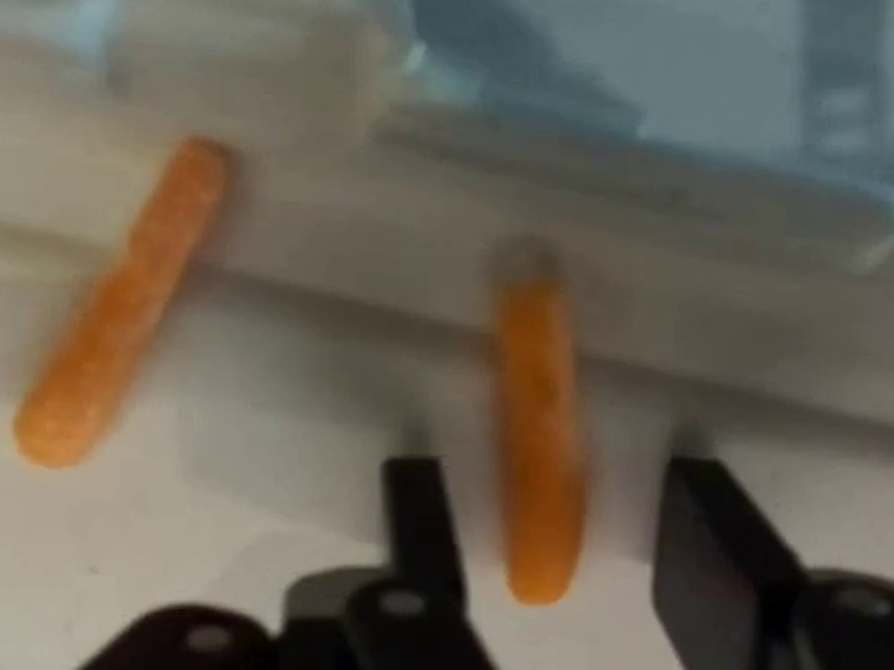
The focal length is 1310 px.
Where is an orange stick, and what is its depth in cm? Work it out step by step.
Pixel: (82, 382)
Endpoints: (38, 464), (215, 145)
Span in pixels = √((215 − 38)² + (464 − 145)²) = 365 px
Real span ≈ 4.6 cm
Distance from the camera = focal length × real span ÷ span in pixels = 1310 × 4.6 ÷ 365 = 16.5 cm
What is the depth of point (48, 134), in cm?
15.6
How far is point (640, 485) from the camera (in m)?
0.174
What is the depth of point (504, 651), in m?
0.186
